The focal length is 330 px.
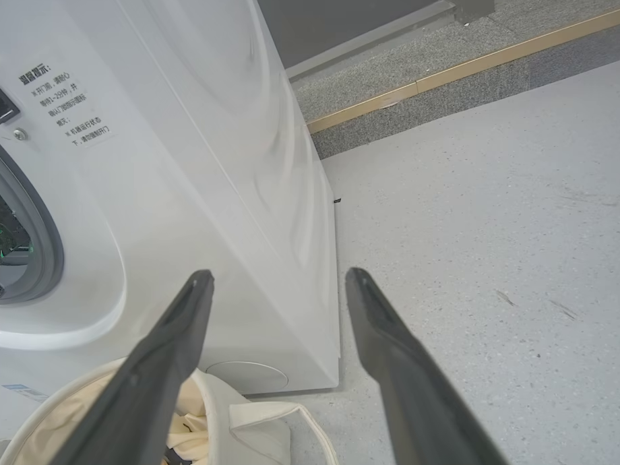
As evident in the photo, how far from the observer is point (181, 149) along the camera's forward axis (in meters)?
0.221

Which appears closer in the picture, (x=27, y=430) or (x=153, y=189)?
(x=153, y=189)

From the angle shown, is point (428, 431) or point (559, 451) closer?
point (428, 431)

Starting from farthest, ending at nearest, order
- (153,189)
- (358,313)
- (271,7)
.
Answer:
(271,7)
(153,189)
(358,313)

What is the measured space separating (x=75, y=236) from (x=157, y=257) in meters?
0.088

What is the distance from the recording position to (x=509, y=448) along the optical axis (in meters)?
0.386

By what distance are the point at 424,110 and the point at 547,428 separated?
0.720 metres

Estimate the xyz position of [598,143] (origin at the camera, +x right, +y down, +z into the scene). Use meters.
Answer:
(0.543, -0.167, 0.658)

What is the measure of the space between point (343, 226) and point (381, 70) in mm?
481

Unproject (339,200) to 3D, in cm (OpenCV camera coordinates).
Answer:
(6.8, -7.4, 78.9)

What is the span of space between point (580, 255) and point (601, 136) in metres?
0.312

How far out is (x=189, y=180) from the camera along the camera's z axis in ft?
0.737

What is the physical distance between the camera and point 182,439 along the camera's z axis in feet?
1.168

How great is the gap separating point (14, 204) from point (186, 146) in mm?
171

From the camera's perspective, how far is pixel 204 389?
30.5 centimetres

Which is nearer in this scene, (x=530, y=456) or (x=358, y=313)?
(x=358, y=313)

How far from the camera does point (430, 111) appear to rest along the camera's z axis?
0.877m

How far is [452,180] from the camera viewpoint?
723mm

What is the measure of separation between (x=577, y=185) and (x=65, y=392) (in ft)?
2.781

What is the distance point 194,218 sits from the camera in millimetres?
244

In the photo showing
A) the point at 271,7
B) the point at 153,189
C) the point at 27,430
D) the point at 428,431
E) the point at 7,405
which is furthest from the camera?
the point at 271,7

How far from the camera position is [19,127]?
0.210 metres

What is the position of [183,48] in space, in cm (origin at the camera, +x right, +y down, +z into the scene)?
(-9.9, -14.5, 25.1)
